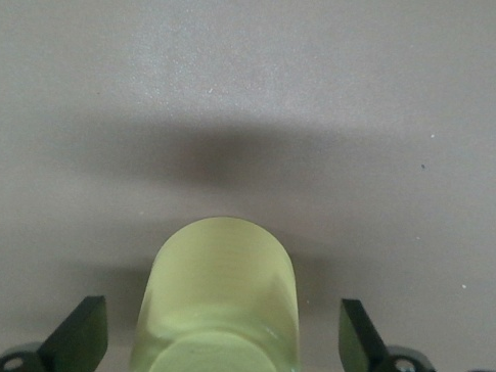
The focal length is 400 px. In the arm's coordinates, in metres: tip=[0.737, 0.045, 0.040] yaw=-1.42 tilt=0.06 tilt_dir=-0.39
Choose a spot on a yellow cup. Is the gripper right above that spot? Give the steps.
Yellow cup: pixel (217, 339)
Spot straight below the gripper: (227, 309)
Offset right in the picture ≈ -0.001 m
Offset up in the picture ≈ 0.010 m (as if seen from straight overhead; perspective puts the point's pixel below the landing spot)
Picture right, in the arm's axes = (cos(yaw), sin(yaw)) = (cos(-1.42), sin(-1.42)) = (0.150, -0.989)
Picture up, in the arm's axes = (-sin(yaw), cos(yaw)) = (0.989, 0.150)
Move = offset right × picture right + offset up × picture up = -0.001 × (0.150, -0.989) + 0.010 × (0.989, 0.150) = (0.010, 0.002) m
Goal = tip + move = (0.737, 0.045) + (0.010, 0.002) = (0.747, 0.047) m
Length of the move = √(0.010² + 0.002²) = 0.010 m
Lined up (within 0.02 m)? 0.010 < 0.02, so yes
